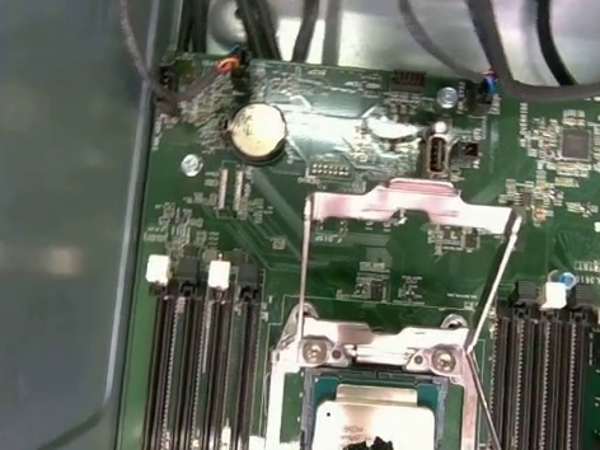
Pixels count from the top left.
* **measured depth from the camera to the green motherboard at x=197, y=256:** 18.7 cm
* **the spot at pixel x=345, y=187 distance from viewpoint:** 19.0 cm
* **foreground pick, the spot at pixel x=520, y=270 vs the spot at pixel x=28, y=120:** the spot at pixel x=28, y=120
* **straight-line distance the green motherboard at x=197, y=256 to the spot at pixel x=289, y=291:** 3.6 cm
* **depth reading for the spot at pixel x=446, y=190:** 13.5 cm
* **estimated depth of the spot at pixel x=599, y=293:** 18.3 cm
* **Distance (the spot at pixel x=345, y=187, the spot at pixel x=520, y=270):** 7.3 cm
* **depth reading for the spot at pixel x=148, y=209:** 19.0 cm
